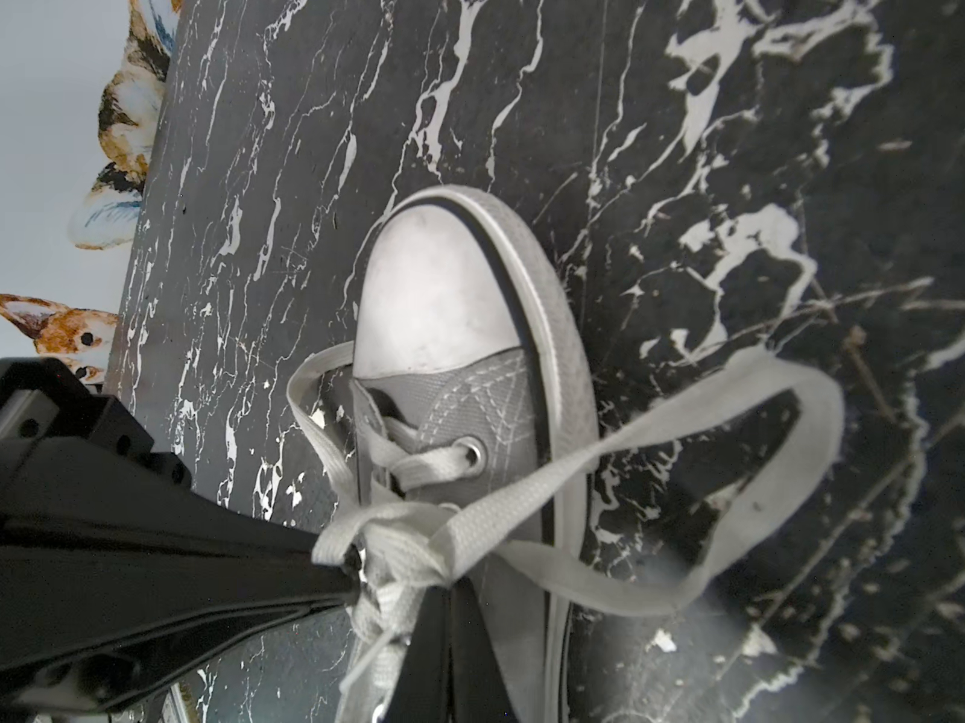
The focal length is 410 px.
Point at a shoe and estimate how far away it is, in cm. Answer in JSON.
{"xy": [462, 498], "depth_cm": 10.4}
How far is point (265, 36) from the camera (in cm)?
27.8
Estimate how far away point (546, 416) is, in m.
0.10
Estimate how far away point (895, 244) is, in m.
0.09
